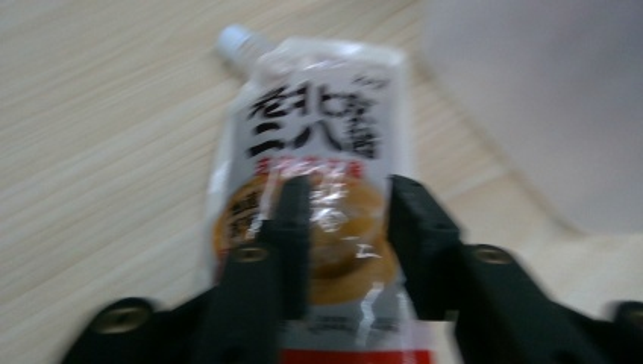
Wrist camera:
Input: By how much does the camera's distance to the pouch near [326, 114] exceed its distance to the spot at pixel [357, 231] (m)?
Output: 0.024m
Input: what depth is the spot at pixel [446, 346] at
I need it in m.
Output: 0.124m
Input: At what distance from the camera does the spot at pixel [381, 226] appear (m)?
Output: 0.123m
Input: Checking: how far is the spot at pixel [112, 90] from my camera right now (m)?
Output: 0.177m
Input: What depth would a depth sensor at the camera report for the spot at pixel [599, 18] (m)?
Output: 0.111m
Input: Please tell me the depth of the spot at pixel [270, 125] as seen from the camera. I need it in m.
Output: 0.149m
